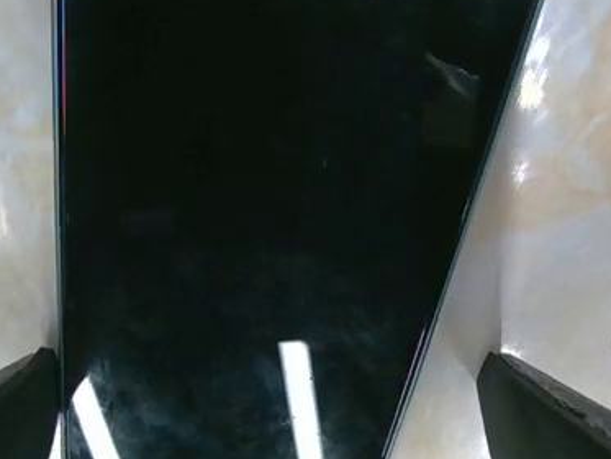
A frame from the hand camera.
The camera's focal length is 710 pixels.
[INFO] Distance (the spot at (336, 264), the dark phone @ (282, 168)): 22mm
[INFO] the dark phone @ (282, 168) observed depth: 125mm
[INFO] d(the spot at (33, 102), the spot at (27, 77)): 4mm
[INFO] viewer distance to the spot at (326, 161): 124mm
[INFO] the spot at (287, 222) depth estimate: 129mm
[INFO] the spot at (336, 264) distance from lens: 133mm
